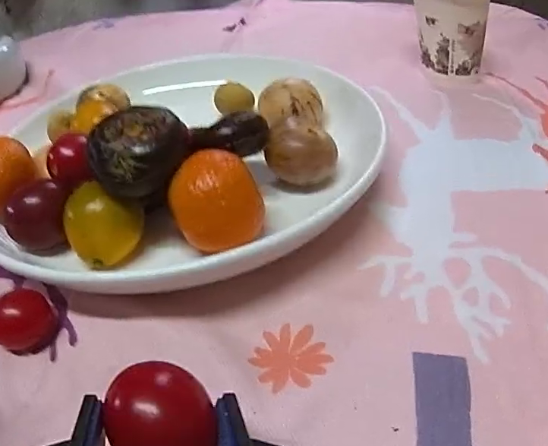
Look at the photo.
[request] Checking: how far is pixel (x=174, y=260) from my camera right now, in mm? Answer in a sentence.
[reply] From the viewpoint of this photo, pixel (x=174, y=260) is 219 mm away.
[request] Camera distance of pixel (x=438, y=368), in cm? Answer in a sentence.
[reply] Along the camera's viewing axis, pixel (x=438, y=368) is 17.3 cm out.
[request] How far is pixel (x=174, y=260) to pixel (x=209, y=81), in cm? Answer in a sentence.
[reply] The distance of pixel (x=174, y=260) from pixel (x=209, y=81) is about 19.2 cm.
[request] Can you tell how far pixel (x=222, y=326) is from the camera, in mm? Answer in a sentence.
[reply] Relative to the camera, pixel (x=222, y=326) sits at a depth of 197 mm.
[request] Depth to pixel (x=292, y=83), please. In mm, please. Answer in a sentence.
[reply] Pixel (x=292, y=83) appears at a camera distance of 292 mm.
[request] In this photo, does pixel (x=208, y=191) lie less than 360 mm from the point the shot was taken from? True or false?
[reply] True.
